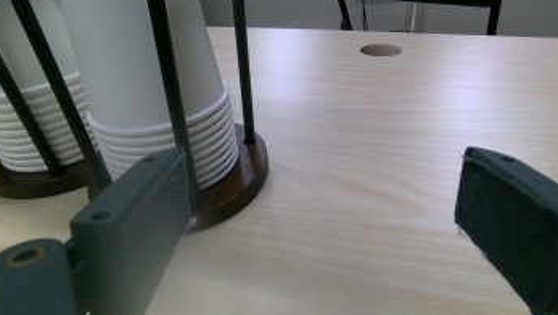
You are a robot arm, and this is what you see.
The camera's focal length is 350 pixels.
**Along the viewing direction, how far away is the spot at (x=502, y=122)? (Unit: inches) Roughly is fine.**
Approximately 10 in.

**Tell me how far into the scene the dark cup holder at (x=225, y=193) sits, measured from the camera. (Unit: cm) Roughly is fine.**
Approximately 19 cm.

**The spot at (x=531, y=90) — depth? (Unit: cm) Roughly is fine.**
Approximately 29 cm.

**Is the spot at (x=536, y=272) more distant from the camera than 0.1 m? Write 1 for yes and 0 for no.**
0

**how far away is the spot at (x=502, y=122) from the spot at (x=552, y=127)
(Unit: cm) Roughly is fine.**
Approximately 3 cm.

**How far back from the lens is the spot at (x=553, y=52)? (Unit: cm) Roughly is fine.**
Approximately 37 cm.

